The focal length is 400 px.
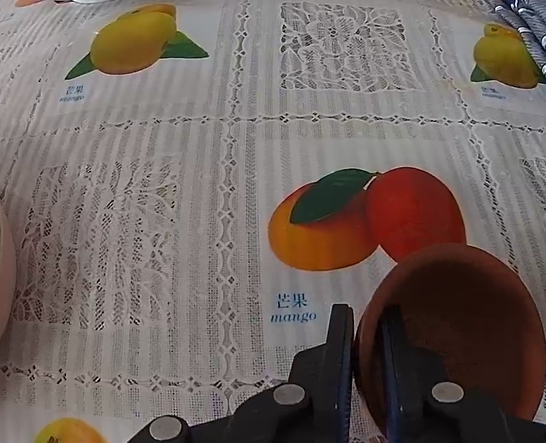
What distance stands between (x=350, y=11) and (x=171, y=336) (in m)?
0.23

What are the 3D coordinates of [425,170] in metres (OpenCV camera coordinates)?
(0.071, -0.024, 0.175)

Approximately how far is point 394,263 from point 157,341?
0.318ft

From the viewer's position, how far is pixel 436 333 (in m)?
0.12

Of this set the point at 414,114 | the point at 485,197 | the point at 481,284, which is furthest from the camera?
the point at 414,114

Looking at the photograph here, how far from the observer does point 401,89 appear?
0.20m

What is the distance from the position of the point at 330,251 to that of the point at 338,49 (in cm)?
13.1

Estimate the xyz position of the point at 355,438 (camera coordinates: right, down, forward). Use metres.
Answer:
(0.025, 0.075, 0.121)

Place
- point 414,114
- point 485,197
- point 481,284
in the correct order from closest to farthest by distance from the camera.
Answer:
point 481,284 → point 485,197 → point 414,114

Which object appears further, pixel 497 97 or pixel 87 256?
pixel 497 97

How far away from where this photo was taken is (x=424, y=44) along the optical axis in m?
0.22

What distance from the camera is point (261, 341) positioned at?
139mm

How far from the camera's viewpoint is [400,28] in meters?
0.23

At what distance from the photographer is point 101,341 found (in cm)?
13.9

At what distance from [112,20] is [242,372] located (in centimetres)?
23.2

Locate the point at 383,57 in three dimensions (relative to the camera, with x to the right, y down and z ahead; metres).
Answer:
(0.062, -0.098, 0.215)

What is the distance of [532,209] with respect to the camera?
0.537 ft

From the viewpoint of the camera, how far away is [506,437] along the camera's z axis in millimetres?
56

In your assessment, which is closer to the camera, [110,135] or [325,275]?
[325,275]

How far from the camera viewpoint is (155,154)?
0.592ft

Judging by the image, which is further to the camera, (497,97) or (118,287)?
(497,97)

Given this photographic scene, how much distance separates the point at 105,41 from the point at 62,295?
0.16 meters

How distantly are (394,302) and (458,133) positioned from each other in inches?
4.62
